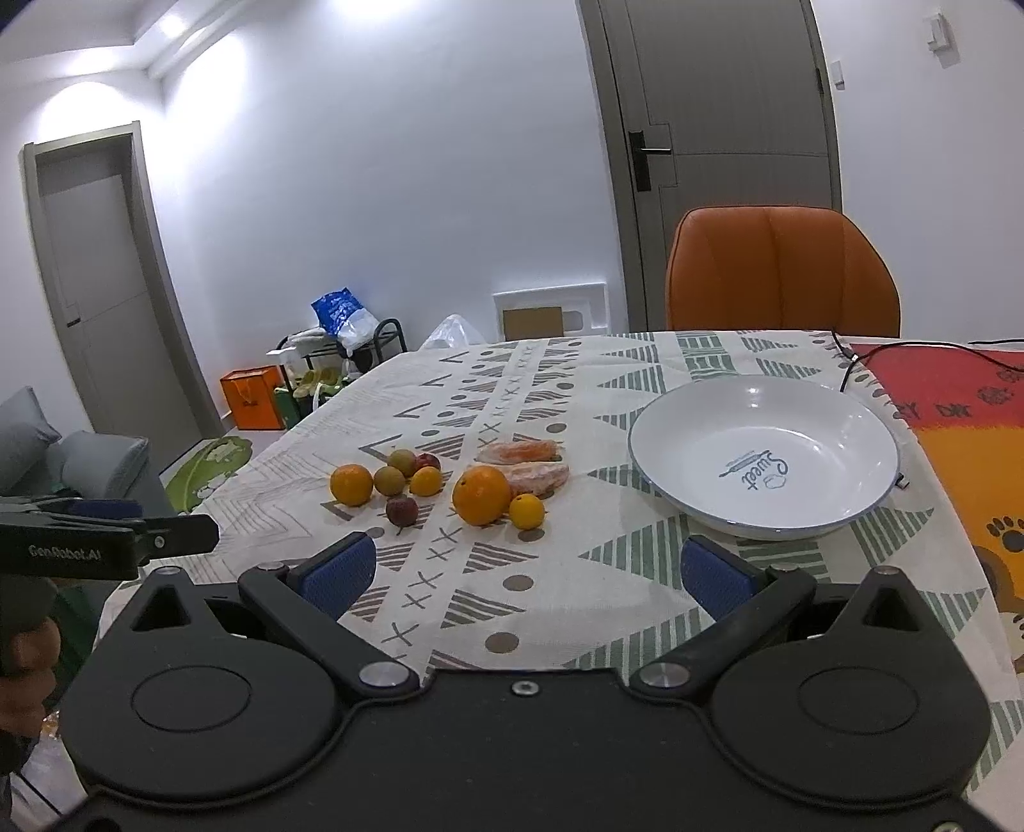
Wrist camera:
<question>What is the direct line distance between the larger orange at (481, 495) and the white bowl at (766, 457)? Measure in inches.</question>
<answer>Around 8.6 in.</answer>
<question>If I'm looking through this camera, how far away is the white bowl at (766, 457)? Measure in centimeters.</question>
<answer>Around 33.9 cm.</answer>
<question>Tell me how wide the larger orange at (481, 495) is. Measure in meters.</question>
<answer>Around 0.043 m.</answer>
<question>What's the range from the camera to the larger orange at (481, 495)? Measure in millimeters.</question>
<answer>Around 328 mm.</answer>
